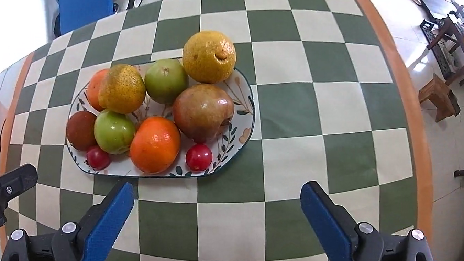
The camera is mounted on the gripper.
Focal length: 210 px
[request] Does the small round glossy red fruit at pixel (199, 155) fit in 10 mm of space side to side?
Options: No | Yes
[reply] No
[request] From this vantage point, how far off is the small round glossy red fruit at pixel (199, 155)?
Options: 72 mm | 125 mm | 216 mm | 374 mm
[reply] 216 mm
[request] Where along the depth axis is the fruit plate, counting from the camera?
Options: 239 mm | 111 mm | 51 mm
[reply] 239 mm
